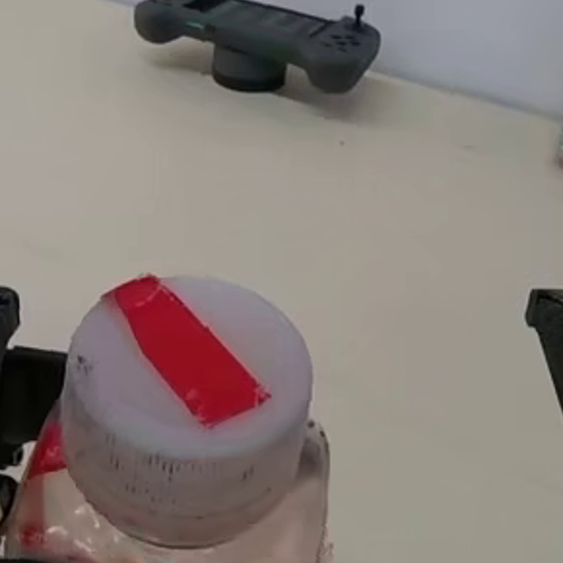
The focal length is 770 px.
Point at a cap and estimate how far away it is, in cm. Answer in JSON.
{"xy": [187, 397], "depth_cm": 10.8}
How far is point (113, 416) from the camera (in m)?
0.11
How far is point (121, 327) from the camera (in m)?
0.12
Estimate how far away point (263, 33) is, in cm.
63.7
